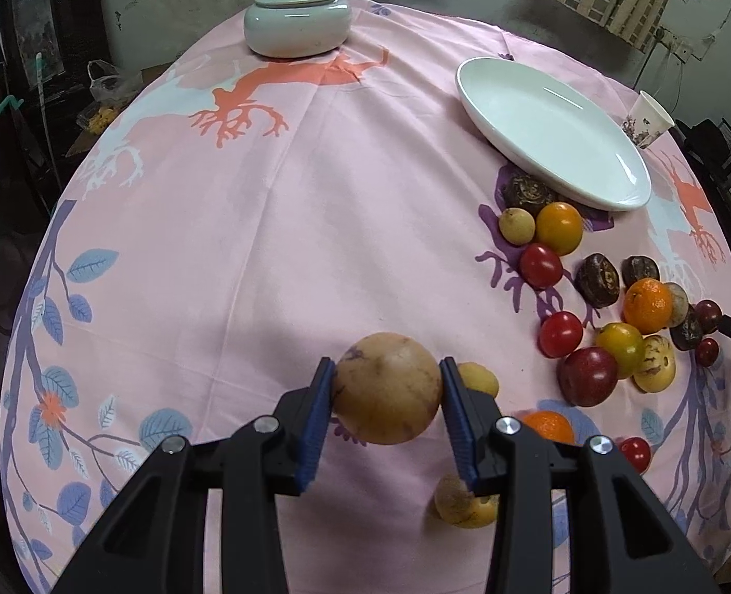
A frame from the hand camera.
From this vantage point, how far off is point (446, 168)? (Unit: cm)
23.9 cm
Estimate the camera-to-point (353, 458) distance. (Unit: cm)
15.4 cm
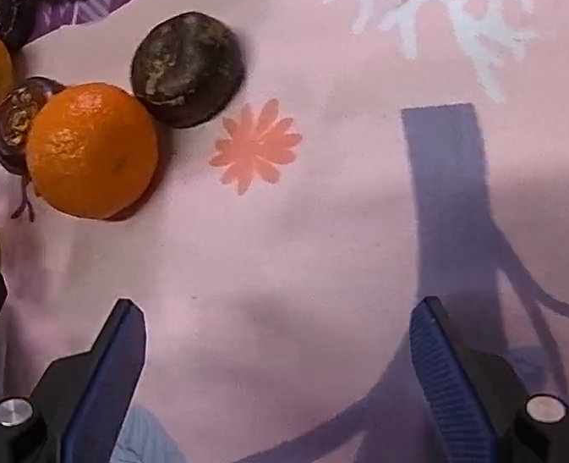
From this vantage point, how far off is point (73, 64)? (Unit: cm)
21.7 cm
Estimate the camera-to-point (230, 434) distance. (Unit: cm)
15.5 cm
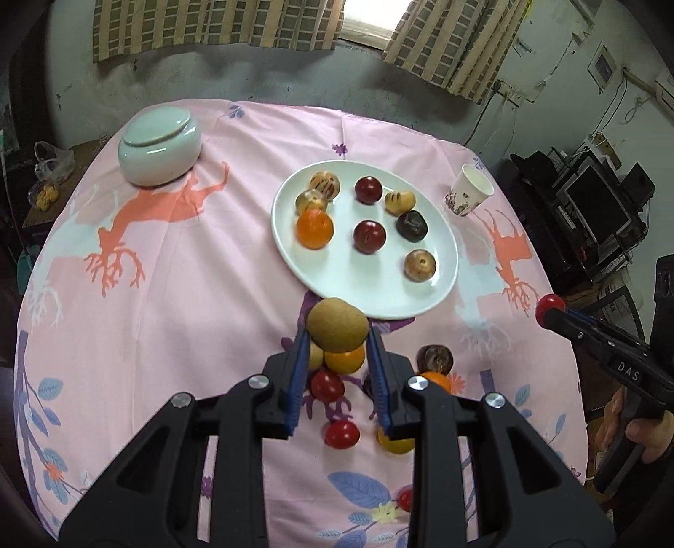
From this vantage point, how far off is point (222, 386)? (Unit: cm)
21.1 cm
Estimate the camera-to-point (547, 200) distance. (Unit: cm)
93.6 cm
